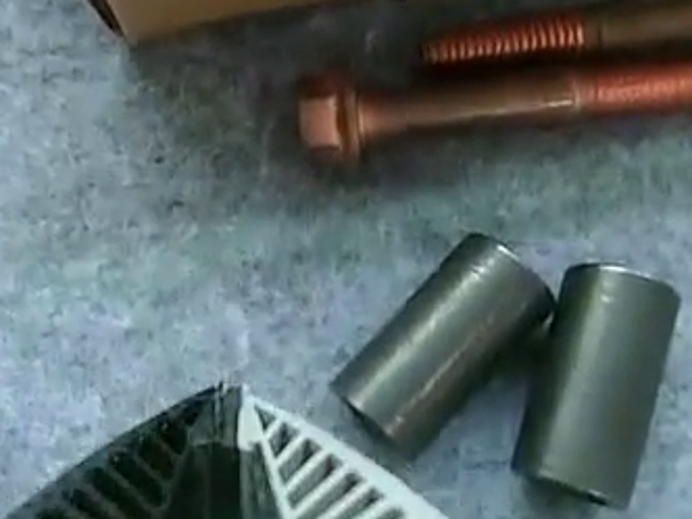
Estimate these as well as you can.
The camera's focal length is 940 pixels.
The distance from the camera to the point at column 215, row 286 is 15.9 centimeters.
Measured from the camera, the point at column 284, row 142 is 16.5 centimeters away.
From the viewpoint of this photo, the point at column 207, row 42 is 17.0 centimeters away.
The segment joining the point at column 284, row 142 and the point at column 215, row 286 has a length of 2.8 centimeters.
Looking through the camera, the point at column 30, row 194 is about 16.3 centimeters away.
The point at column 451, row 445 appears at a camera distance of 15.1 centimeters.
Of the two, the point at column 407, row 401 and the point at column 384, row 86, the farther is the point at column 384, row 86.
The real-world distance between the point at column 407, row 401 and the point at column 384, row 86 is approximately 5.9 centimeters.
